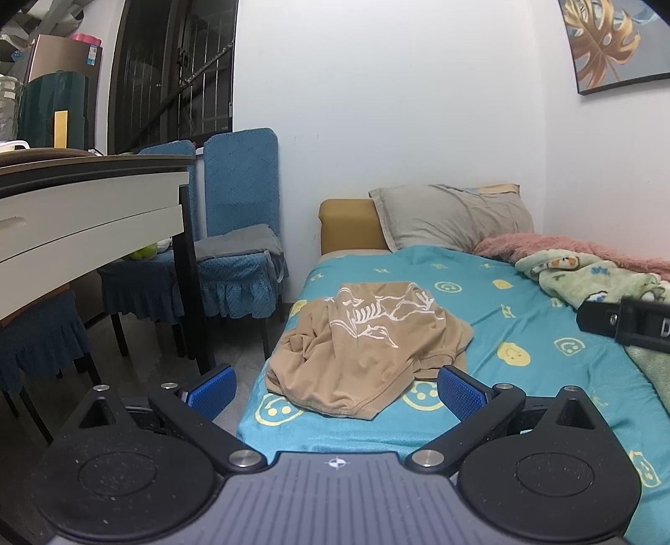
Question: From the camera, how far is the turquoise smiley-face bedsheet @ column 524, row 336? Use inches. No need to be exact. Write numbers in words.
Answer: Twenty-one inches.

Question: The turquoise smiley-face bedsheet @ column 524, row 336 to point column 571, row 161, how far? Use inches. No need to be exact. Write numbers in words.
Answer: Forty-one inches.

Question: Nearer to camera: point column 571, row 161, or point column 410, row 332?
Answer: Point column 410, row 332.

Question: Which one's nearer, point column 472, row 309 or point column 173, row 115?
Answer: Point column 472, row 309.

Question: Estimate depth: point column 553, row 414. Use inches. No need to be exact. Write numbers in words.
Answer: Three inches.

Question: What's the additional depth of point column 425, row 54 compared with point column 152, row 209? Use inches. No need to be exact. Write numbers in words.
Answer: Twenty inches.

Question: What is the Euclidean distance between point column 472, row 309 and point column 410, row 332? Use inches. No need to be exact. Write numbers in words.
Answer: Ten inches.

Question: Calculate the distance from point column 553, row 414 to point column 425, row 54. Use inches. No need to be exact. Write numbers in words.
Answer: Sixty-one inches.

